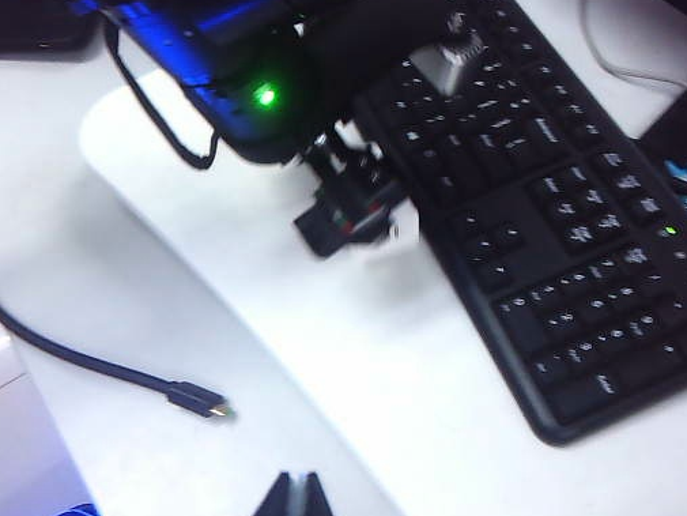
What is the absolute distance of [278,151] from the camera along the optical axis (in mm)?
286

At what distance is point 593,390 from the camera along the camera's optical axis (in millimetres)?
337

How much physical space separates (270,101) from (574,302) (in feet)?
0.692

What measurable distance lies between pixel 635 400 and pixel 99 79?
0.481m

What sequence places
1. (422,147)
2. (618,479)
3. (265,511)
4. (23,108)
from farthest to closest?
1. (23,108)
2. (422,147)
3. (618,479)
4. (265,511)

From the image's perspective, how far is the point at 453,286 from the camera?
39.0cm

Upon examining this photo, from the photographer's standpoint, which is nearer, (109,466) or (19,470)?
(109,466)

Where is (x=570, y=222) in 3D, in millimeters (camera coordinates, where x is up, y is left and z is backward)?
(22, -140, -379)

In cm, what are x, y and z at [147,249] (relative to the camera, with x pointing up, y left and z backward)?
(0.6, 14.0, -44.5)

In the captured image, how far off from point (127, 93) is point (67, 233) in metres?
0.115

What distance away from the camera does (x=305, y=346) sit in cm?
37.8

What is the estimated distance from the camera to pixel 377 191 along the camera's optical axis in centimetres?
28.8

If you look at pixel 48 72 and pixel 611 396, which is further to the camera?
pixel 48 72

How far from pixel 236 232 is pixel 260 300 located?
54 mm

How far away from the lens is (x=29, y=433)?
1.264 metres

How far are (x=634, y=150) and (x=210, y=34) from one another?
0.956 feet

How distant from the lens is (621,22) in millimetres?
505

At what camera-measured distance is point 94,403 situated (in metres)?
0.391

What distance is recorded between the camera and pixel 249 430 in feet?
1.225

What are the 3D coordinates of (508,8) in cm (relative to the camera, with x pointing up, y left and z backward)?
(19.0, -12.5, -46.6)

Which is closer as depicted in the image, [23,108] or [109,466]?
[109,466]

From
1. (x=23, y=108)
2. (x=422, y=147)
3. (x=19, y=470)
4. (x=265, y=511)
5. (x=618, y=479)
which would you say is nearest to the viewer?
(x=265, y=511)

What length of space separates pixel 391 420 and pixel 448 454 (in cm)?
3.6
